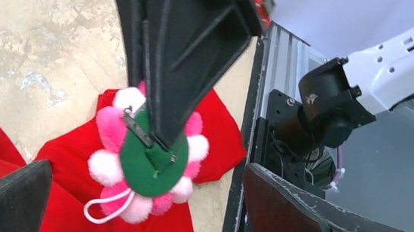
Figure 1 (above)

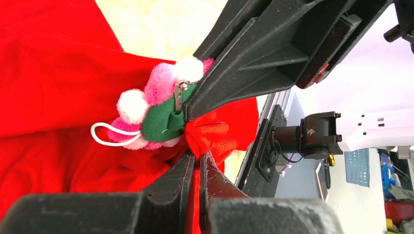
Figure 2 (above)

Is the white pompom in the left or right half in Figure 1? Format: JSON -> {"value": "left"}
